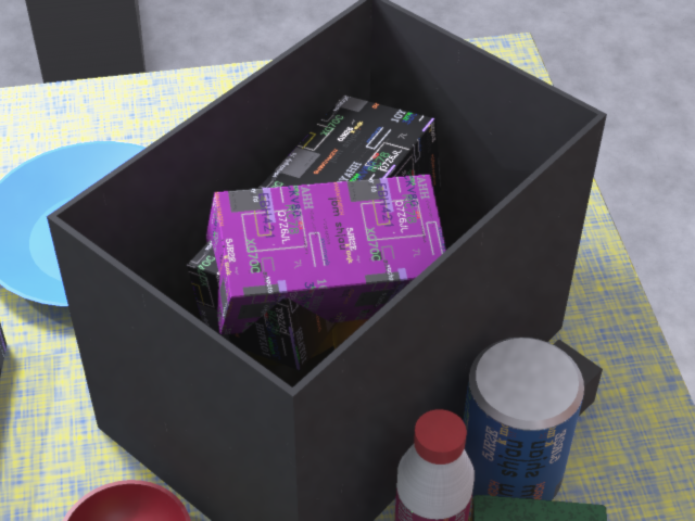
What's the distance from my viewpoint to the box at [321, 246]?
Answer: 29.9 inches
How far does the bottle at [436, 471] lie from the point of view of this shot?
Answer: 29.3 inches
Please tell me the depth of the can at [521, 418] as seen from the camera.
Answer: 31.1 inches
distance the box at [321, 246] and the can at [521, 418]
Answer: 6.6 inches
